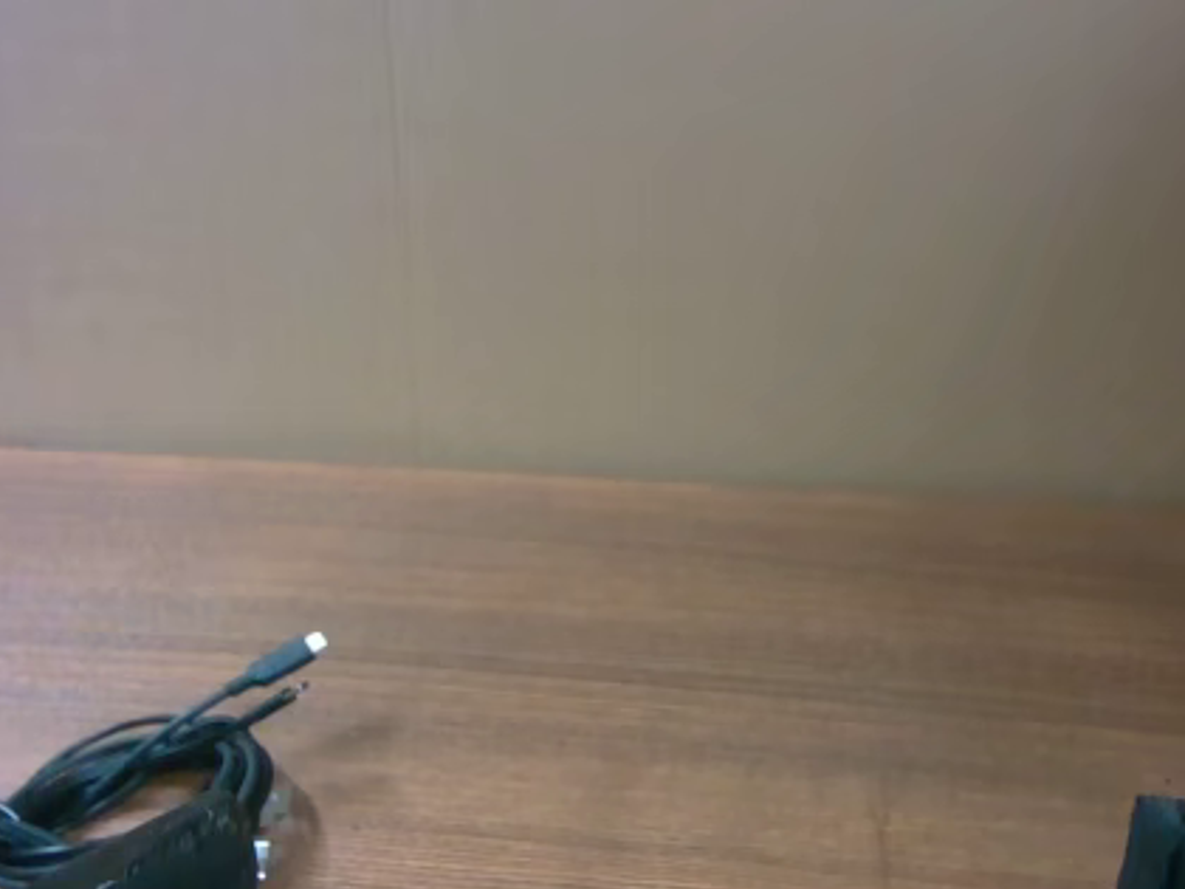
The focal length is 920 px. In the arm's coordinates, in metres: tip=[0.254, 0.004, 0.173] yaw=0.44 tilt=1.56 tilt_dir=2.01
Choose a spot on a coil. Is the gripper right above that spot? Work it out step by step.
Coil: at (131, 763)
Spot straight below the gripper: below the picture
Gap right in the picture ~ -0.210 m
Gap up in the picture ~ 0.196 m
Picture right, in the arm's axes = (cos(yaw), sin(yaw)) = (cos(0.44), sin(0.44)) = (0.905, 0.426)
Picture up, in the arm's axes = (-sin(yaw), cos(yaw)) = (-0.426, 0.905)
Move = gap right * picture right + gap up * picture up = -0.210 * (0.905, 0.426) + 0.196 * (-0.426, 0.905) = (-0.274, 0.088) m
Target = tip + move = (0.254, 0.004) + (-0.274, 0.088) = (-0.020, 0.092) m
Distance to move = sqrt((-0.274)**2 + 0.088**2) = 0.288 m
Lined up (within 0.02 m)? 0.288 >= 0.02, so no
